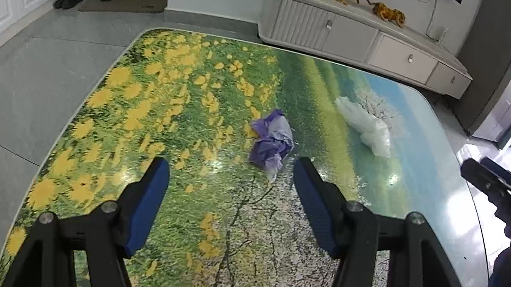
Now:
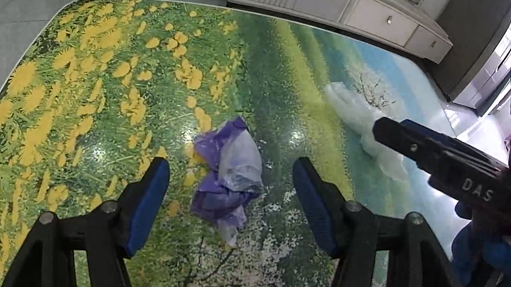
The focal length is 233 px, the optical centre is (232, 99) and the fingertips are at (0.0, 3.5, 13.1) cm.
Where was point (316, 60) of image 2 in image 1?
[332, 85]
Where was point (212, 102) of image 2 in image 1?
[261, 104]
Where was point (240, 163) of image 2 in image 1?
[281, 129]
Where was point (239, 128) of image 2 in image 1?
[279, 114]
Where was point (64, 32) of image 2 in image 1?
[149, 51]
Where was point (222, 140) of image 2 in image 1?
[268, 122]
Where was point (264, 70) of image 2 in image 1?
[294, 88]
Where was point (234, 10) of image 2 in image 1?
[273, 47]
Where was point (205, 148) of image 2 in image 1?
[258, 127]
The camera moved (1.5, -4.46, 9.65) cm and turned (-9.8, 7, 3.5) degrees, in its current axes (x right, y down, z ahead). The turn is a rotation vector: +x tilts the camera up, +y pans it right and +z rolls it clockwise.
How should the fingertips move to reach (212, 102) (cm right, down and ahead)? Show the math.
Same point in image 1: (261, 104)
Lens distortion: small
Without the rotation = (261, 104) rotated by (9.8, -7, -3.5) degrees = (232, 63)
Parallax in y = 63 - 102 = -39 px
Pixels from centre = 63 - 99 = -36 px
Depth = (focal length * move down - pixels from centre * move ahead) / parallax = (233 * (-4.46) - (-36) * 9.65) / (-39) = (-1039.18 - (-347.4)) / (-39) = -691.78 / (-39) = 17.7 cm
Right of the camera = (x - centre x) * depth / focal length = (212 - 232) * 17.7 / 233 = -1.5 cm
Down from the camera = (y - centre y) * depth / focal length = (102 - 99) * 17.7 / 233 = 0.2 cm
From the fingertips = (right, down, depth) - fingertips = (-1.5, 0.2, 17.7) - (0.0, 3.5, 13.1) = (-1.5, -3.3, 4.6) cm
Between the fingers? no
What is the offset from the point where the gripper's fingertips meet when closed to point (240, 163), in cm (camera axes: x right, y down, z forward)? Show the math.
Same point in image 1: (281, 129)
Lens distortion: small
Without the rotation = (281, 129) rotated by (9.8, -7, -3.5) degrees = (252, 87)
Parallax in y = 87 - 163 = -76 px
Pixels from centre = 87 - 99 = -12 px
Depth = (focal length * move down - pixels from centre * move ahead) / parallax = (233 * (-4.46) - (-12) * 9.65) / (-76) = (-1039.18 - (-115.8)) / (-76) = -923.38 / (-76) = 12.1 cm
Right of the camera ≈ 0.5 cm
Down from the camera ≈ 3.5 cm
From the fingertips = (right, down, depth) - fingertips = (0.5, 3.5, 12.1) - (0.0, 3.5, 13.1) = (0.5, 0.0, -1.0) cm
Between the fingers? yes
